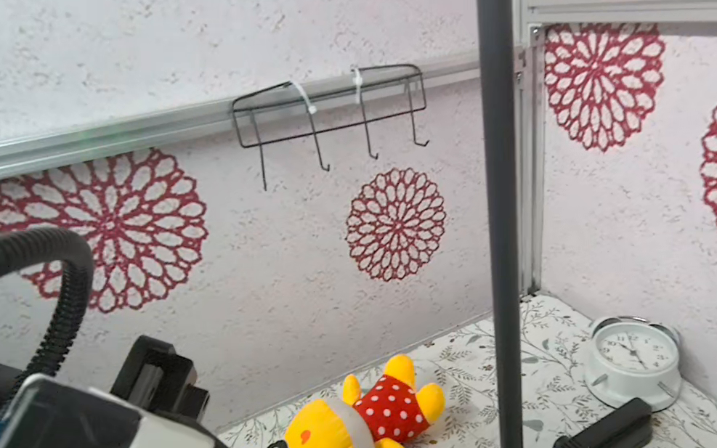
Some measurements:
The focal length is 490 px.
the spot at pixel (539, 379) distance from viewpoint ... 625 millimeters
the spot at pixel (51, 153) distance from viewpoint ... 557 millimeters
the spot at pixel (285, 91) distance from viewpoint ... 618 millimeters
the spot at pixel (165, 173) distance from viewpoint ... 619 millimeters
the spot at pixel (272, 48) distance from viewpoint ... 624 millimeters
the spot at pixel (483, 284) distance from viewpoint ... 850 millimeters
the spot at pixel (101, 440) distance from viewpoint ... 126 millimeters
